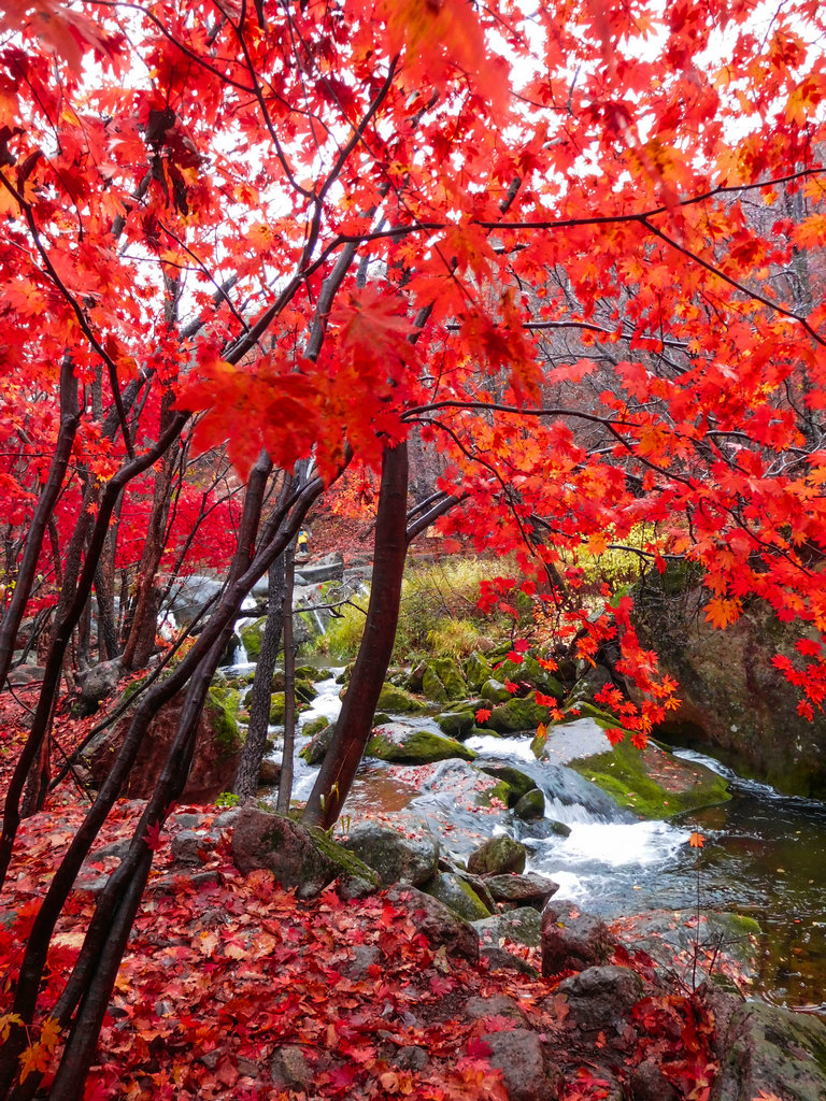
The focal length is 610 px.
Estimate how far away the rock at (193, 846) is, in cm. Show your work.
Endpoints: (170, 845), (216, 845)
Real span ≈ 28.8 cm
Span in pixels = 216 - 170 = 46 px
Depth = focal length * real span / span in pixels = 610 * 28.8 / 46 = 381.9 cm
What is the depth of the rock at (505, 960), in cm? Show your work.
Endpoints: (480, 961), (537, 971)
Real span ≈ 35.0 cm
Span in pixels = sqrt((537 - 480)^2 + (971 - 961)^2) = 58 px
Depth = focal length * real span / span in pixels = 610 * 35.0 / 58 = 368.1 cm
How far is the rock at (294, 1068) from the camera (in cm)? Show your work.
Endpoints: (292, 1045), (292, 1089)
Real span ≈ 15.9 cm
Span in pixels = 1089 - 1045 = 44 px
Depth = focal length * real span / span in pixels = 610 * 15.9 / 44 = 220.4 cm
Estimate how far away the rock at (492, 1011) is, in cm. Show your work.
Endpoints: (464, 1008), (526, 1018)
Real span ≈ 28.0 cm
Span in pixels = sqrt((526 - 464)^2 + (1018 - 1008)^2) = 63 px
Depth = focal length * real span / span in pixels = 610 * 28.0 / 63 = 271.1 cm
